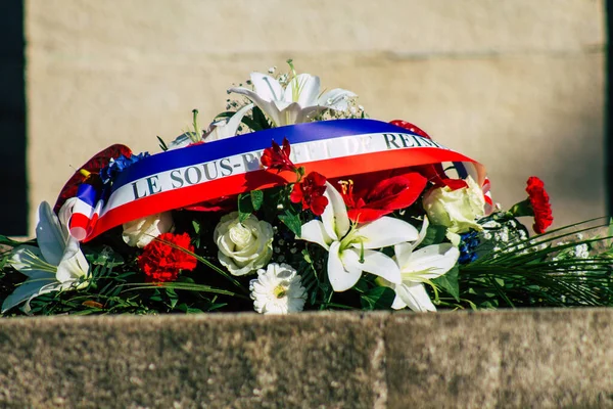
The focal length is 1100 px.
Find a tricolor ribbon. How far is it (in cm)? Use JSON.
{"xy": [248, 172], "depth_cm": 136.6}
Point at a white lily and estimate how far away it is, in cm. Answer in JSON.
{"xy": [292, 98], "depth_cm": 152.7}
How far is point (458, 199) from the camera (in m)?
1.426
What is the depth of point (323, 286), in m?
1.325
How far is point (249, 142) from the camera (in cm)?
139.6
